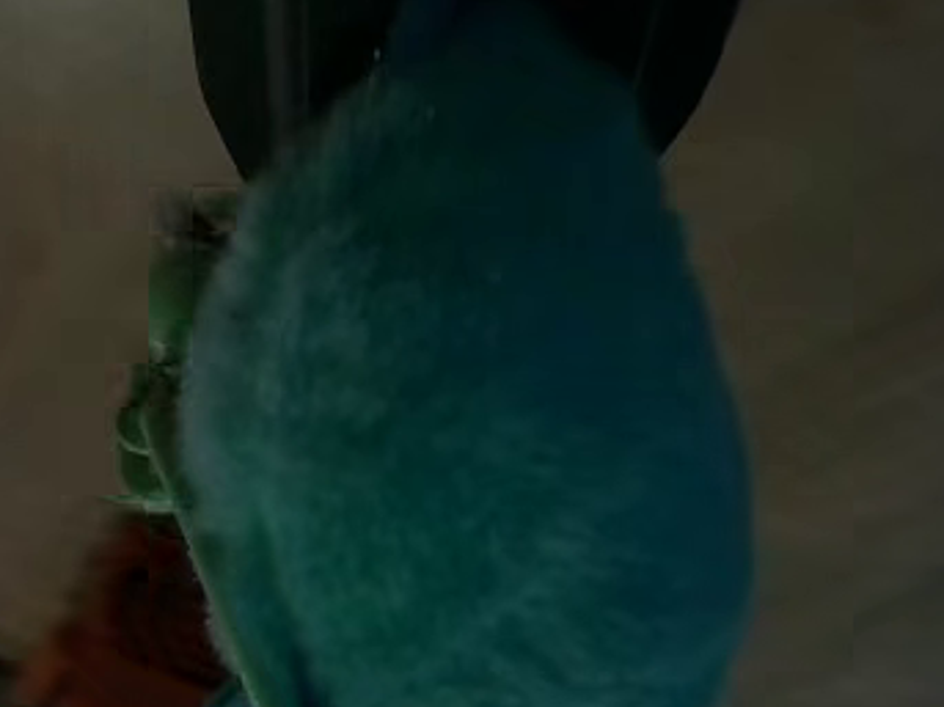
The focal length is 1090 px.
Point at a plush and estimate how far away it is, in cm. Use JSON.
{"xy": [463, 449], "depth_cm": 6.3}
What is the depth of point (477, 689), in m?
0.067
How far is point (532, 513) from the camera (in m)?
0.064
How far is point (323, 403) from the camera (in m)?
0.066
